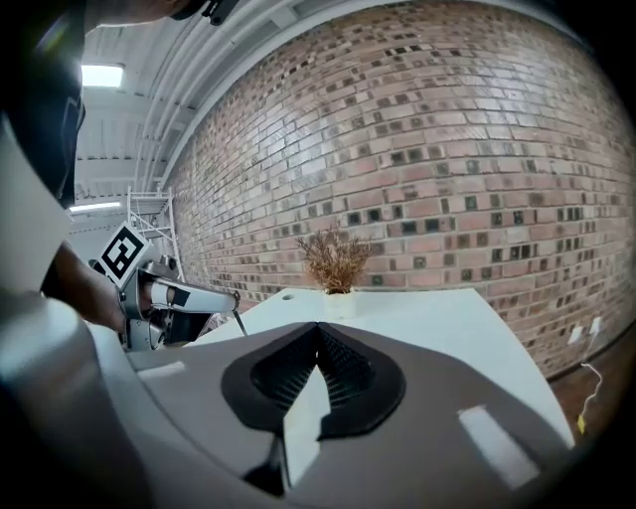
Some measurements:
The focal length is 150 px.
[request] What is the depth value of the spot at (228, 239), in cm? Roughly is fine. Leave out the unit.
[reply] 94
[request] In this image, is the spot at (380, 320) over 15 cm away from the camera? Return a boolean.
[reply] True
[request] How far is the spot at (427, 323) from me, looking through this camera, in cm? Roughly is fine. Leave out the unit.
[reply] 30
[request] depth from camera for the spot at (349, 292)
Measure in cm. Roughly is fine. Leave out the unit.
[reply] 40
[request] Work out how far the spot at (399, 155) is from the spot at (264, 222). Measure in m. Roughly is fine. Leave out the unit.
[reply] 0.67
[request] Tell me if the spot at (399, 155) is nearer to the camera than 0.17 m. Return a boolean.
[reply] False
